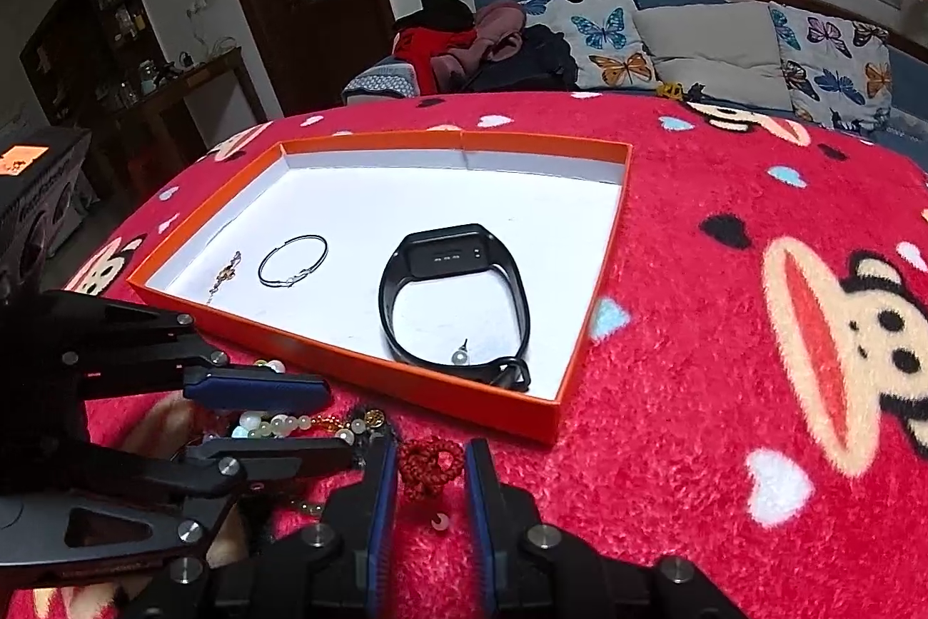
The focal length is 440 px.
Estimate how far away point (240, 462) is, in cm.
13.1
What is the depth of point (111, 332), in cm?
13.9
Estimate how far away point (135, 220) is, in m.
0.443
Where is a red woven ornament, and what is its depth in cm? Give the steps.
Pixel: (422, 473)
Edge pixels: (426, 438), (437, 496)
Size in pixels = sqrt((437 - 426)**2 + (496 - 438)**2) = 59 px
Actual size ~ 1.8 cm
Depth = focal length * actual size / size in pixels = 440 * 1.8 / 59 = 13.4 cm
